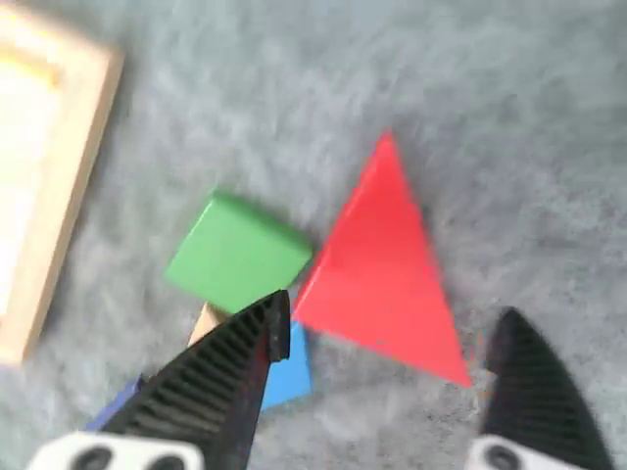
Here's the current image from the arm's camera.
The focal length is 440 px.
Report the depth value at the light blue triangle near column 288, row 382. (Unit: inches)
6.4
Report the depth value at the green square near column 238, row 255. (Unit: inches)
5.4
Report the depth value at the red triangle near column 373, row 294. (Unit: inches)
5.5
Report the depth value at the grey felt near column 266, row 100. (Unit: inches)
4.8
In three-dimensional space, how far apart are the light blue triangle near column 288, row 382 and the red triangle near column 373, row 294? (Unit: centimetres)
5.1
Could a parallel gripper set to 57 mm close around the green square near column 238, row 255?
yes
